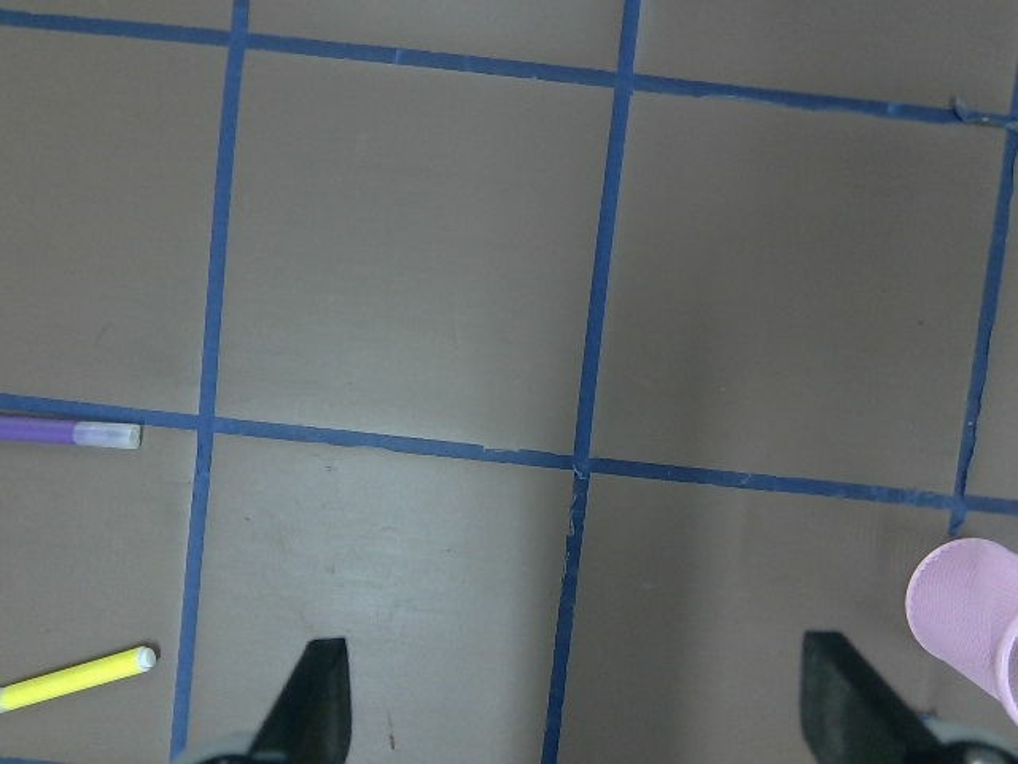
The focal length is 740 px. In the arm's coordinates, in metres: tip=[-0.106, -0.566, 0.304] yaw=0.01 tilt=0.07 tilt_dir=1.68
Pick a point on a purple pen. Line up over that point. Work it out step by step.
Purple pen: pixel (62, 432)
Going straight down, the gripper lands at: (536, 454)
Error right in the image: about -0.301 m
Error up in the image: about 0.017 m
Image right, in the arm's axes = (cos(yaw), sin(yaw)) = (cos(0.01), sin(0.01)) = (1.000, 0.010)
Image up, in the arm's axes = (-sin(yaw), cos(yaw)) = (-0.010, 1.000)
Move = error right * image right + error up * image up = -0.301 * (1.000, 0.010) + 0.017 * (-0.010, 1.000) = (-0.301, 0.014) m
New position = tip + move = (-0.106, -0.566) + (-0.301, 0.014) = (-0.407, -0.552) m
Distance to move = sqrt((-0.301)^2 + 0.014^2) = 0.301 m
Lined up already (within 0.02 m)? 0.301 >= 0.02, so no
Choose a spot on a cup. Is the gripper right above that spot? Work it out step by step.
Cup: pixel (967, 623)
Going straight down, the gripper lands at: (536, 454)
Error right in the image: about 0.251 m
Error up in the image: about -0.095 m
Image right, in the arm's axes = (cos(yaw), sin(yaw)) = (cos(0.01), sin(0.01)) = (1.000, 0.010)
Image up, in the arm's axes = (-sin(yaw), cos(yaw)) = (-0.010, 1.000)
Move = error right * image right + error up * image up = 0.251 * (1.000, 0.010) + (-0.095) * (-0.010, 1.000) = (0.252, -0.092) m
New position = tip + move = (-0.106, -0.566) + (0.252, -0.092) = (0.146, -0.658) m
Distance to move = sqrt(0.252^2 + (-0.092)^2) = 0.268 m
Lined up (within 0.02 m)? 0.268 >= 0.02, so no
